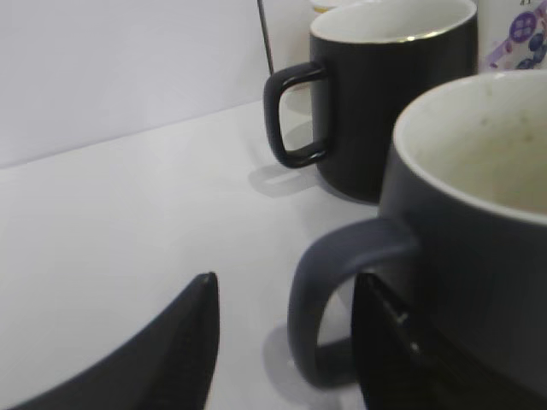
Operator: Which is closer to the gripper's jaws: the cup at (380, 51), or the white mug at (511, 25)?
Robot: The cup
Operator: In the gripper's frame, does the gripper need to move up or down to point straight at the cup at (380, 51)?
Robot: Up
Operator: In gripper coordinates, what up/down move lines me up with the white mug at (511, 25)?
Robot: Up: 7.4 cm
